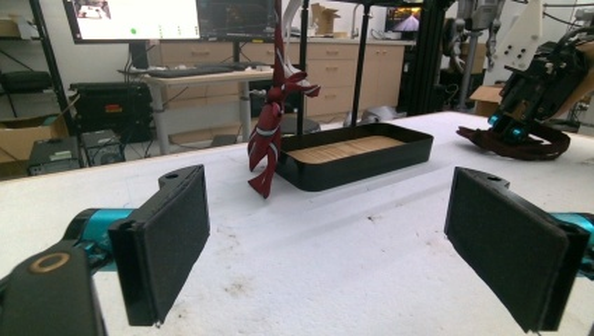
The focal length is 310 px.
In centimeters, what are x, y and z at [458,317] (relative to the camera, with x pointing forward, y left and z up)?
(16.4, -8.8, -8.1)

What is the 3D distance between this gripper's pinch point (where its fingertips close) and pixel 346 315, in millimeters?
91

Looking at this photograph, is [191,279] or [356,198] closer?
[191,279]

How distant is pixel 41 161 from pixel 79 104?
139.7 centimetres

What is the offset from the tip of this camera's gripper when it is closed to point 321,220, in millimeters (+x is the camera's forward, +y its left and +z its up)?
(142, -11, -36)

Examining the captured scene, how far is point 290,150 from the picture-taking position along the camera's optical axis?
0.39m

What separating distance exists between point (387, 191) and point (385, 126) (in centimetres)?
16.6

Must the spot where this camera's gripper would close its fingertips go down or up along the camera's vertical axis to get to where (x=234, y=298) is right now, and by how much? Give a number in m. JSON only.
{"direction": "down", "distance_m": 0.068}

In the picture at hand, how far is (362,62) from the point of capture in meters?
0.40

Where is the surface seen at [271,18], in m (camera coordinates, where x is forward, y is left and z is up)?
(1.887, 0.164, 0.929)

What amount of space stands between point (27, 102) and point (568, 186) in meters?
3.21

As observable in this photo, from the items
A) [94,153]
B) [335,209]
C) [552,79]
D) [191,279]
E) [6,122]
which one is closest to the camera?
[191,279]

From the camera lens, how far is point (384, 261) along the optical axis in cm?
20.8

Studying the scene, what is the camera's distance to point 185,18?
1603 millimetres

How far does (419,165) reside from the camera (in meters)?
0.37

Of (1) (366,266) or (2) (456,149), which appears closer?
(1) (366,266)

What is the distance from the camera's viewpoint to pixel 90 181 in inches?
12.86

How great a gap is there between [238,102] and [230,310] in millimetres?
2008

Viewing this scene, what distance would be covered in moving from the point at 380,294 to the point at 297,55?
9.659ft

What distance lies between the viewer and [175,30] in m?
1.58

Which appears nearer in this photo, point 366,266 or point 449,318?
point 449,318

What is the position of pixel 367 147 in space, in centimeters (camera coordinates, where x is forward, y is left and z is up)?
(40.8, -9.4, 2.7)

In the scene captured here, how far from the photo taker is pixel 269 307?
17.0 centimetres

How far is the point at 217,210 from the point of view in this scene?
0.27 meters

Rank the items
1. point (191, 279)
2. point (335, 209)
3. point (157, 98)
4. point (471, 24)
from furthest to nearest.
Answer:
point (471, 24) > point (157, 98) > point (335, 209) > point (191, 279)

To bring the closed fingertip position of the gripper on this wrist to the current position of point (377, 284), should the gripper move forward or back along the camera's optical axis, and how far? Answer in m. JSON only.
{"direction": "forward", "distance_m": 0.073}

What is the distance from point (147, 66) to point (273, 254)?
1708mm
